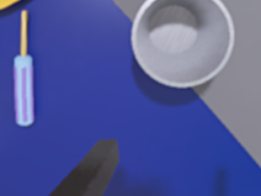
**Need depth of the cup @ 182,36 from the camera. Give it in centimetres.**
About 31.2 centimetres

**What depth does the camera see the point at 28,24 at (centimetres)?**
About 31.7 centimetres

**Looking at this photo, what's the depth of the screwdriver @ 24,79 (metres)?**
About 0.313 metres

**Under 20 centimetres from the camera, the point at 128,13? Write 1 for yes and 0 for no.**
0

